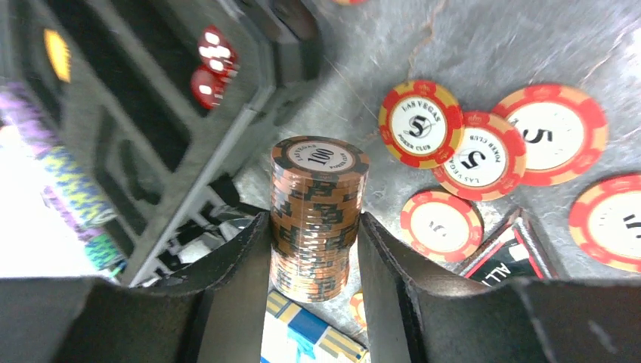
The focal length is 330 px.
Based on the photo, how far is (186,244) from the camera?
0.750 ft

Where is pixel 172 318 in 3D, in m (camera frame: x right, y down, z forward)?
(-0.021, 0.020, 0.048)

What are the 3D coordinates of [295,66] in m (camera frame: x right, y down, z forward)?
(-0.009, -0.047, 0.131)

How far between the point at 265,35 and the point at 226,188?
0.090 metres

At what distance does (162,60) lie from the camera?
0.519 ft

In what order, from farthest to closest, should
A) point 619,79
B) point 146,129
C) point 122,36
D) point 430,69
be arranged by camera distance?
point 146,129, point 122,36, point 430,69, point 619,79

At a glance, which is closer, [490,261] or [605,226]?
[605,226]

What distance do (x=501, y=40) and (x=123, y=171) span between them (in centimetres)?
26.0

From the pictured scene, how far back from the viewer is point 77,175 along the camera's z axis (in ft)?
0.875

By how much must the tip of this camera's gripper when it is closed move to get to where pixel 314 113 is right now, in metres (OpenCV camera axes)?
(-0.001, -0.055, 0.032)

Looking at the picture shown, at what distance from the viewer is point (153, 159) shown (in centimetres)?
19.2

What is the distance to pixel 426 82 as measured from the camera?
136 mm

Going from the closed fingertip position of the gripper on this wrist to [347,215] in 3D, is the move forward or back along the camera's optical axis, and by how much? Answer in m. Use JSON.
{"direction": "back", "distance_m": 0.020}

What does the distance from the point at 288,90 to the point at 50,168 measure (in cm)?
24.8

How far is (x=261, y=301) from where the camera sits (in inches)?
4.37

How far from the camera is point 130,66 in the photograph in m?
0.203

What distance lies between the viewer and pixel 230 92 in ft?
0.447

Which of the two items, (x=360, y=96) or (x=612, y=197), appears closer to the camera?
(x=612, y=197)

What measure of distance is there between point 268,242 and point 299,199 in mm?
21

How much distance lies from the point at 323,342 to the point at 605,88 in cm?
21.7

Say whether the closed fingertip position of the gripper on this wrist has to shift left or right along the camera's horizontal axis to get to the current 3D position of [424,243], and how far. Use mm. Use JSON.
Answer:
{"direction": "right", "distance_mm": 57}

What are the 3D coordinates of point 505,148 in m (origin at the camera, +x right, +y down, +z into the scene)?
(0.074, -0.013, 0.128)

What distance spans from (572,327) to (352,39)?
14.6 centimetres

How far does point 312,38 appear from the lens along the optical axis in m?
0.139

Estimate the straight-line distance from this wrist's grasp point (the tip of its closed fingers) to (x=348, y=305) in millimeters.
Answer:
108

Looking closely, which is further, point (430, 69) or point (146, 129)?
point (146, 129)

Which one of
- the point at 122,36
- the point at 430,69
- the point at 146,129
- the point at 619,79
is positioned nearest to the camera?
the point at 619,79
